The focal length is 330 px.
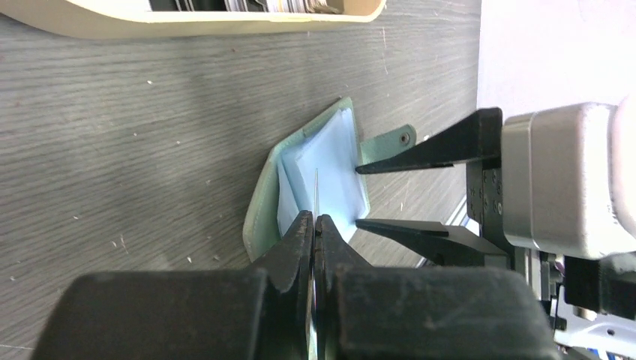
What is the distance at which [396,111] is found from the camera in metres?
0.311

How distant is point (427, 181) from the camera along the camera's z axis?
1.341 feet

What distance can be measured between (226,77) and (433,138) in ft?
0.378

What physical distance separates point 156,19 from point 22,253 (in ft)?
0.275

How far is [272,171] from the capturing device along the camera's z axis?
18.3 centimetres

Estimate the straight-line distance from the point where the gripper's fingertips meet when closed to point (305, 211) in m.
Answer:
0.011

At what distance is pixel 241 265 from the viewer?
0.174 meters

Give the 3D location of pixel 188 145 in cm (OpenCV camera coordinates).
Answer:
(-5.7, -1.6, 14.2)

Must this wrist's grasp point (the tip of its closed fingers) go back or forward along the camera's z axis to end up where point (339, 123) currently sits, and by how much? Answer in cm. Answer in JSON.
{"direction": "forward", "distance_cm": 6.3}

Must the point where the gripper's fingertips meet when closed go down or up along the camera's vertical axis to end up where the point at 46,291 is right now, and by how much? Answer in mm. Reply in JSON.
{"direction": "down", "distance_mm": 18}

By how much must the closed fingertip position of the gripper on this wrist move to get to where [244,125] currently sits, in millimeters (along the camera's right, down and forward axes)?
(-35, -47, 16)

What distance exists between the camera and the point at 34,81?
0.098 meters

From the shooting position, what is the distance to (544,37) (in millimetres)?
523

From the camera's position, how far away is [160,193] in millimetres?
134

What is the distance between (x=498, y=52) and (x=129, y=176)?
632 mm

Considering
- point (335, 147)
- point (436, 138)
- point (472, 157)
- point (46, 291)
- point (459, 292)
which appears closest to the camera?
point (459, 292)

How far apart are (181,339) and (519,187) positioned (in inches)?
5.57

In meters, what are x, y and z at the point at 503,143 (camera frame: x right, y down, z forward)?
(0.080, -0.017, 0.139)

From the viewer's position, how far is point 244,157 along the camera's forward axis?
0.550ft

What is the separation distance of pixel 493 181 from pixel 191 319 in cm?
17.1

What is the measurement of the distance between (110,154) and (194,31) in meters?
0.055

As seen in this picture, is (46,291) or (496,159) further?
(496,159)

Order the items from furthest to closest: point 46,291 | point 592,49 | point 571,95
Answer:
point 571,95 → point 592,49 → point 46,291

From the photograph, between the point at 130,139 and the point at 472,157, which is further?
the point at 472,157

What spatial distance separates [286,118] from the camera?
189 mm

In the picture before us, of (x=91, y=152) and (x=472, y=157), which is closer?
(x=91, y=152)

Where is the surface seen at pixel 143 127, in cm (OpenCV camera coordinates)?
(-6.8, -2.1, 12.5)
